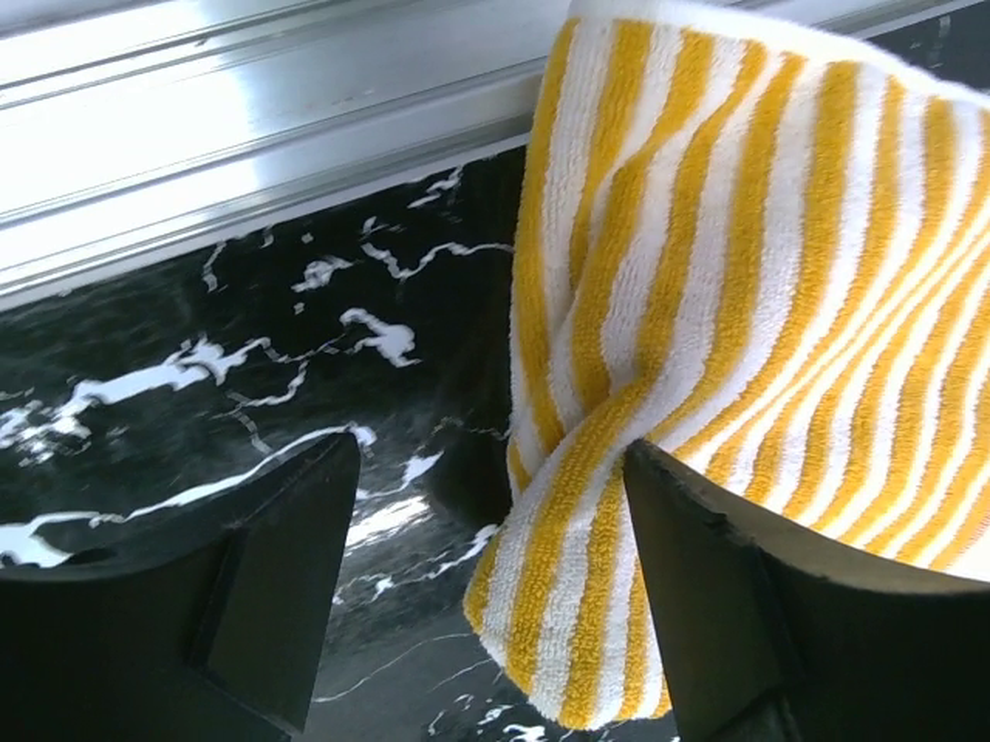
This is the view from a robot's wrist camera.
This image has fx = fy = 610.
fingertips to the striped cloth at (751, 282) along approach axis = 2 centimeters
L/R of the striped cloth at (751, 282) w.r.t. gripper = right
